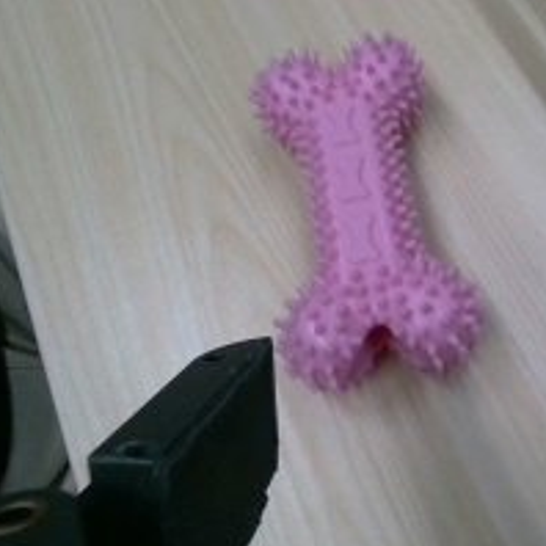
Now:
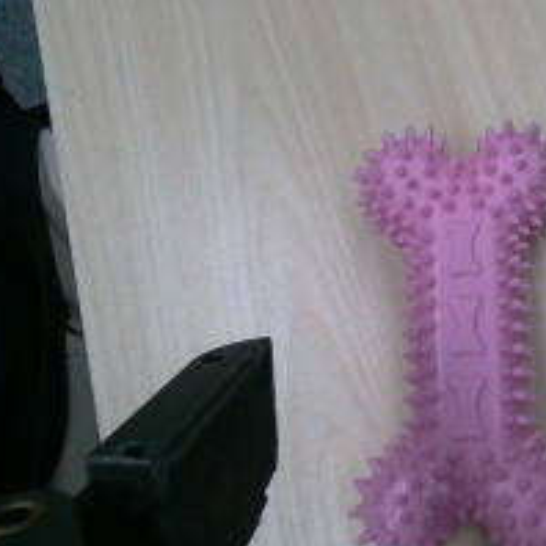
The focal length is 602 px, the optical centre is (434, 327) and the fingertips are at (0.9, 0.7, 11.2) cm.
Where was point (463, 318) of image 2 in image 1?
[349, 173]
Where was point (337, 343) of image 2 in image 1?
[254, 245]
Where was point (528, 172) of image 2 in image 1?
[388, 64]
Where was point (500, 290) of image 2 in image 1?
[377, 151]
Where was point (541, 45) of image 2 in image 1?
out of view
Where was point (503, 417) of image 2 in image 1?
[392, 239]
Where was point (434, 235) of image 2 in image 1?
[317, 121]
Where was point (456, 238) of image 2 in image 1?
[336, 119]
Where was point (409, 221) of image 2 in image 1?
[296, 116]
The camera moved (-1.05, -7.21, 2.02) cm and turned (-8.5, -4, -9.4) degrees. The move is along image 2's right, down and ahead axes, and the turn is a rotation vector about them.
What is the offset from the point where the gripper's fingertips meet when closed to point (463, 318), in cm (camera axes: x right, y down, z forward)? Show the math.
Match in image 1: (349, 173)
Lens distortion: small
Without the rotation = (349, 173) rotated by (8.5, 4, 9.4) degrees = (423, 66)
Disparity in y = 66 − 318 = -252 px
Pixels from centre = 66 − 327 = -261 px
Depth = (focal length × move down − pixels from centre × move ahead) ÷ disparity = (602 × (-7.21) − (-261) × 2.02) ÷ (-252) = (-4340.42 − (-527.22)) ÷ (-252) = -3813.2 ÷ (-252) = 15.1 cm
Right of the camera = (x − centre x) × depth ÷ focal length = (463 − 434) × 15.1 ÷ 602 = 0.7 cm
Down from the camera = (y − centre y) × depth ÷ focal length = (318 − 327) × 15.1 ÷ 602 = -0.2 cm
From the fingertips = (right, down, depth) − fingertips = (0.7, -0.2, 15.1) − (0.9, 0.7, 11.2) = (-0.2, -0.9, 3.9) cm
Is that point where the fingertips would close? no
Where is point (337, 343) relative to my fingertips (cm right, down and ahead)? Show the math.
Match in image 1: (254, 245)
Lens distortion: small
Without the rotation = (254, 245) rotated by (8.5, 4, 9.4) degrees = (317, 128)
Disparity in y = 128 − 343 = -215 px
Pixels from centre = 128 − 327 = -199 px
Depth = (focal length × move down − pixels from centre × move ahead) ÷ disparity = (602 × (-7.21) − (-199) × 2.02) ÷ (-215) = (-4340.42 − (-401.98)) ÷ (-215) = -3938.44 ÷ (-215) = 18.3 cm
Right of the camera = (x − centre x) × depth ÷ focal length = (337 − 434) × 18.3 ÷ 602 = -2.9 cm
Down from the camera = (y − centre y) × depth ÷ focal length = (343 − 327) × 18.3 ÷ 602 = 0.5 cm
From the fingertips = (right, down, depth) − fingertips = (-2.9, 0.5, 18.3) − (0.9, 0.7, 11.2) = (-3.8, -0.2, 7.1) cm
Is that point where the fingertips would close? no
